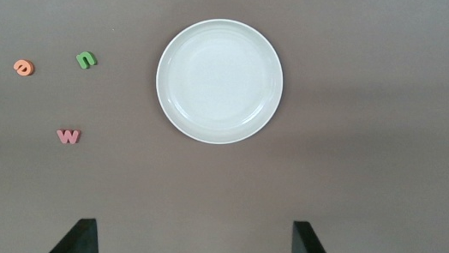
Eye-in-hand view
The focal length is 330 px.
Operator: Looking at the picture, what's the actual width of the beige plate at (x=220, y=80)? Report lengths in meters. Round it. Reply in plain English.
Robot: In reality, the beige plate at (x=220, y=80) is 0.20 m wide.
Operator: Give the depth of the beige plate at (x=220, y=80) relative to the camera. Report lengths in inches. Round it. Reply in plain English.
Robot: The beige plate at (x=220, y=80) appears at a camera distance of 21 in.
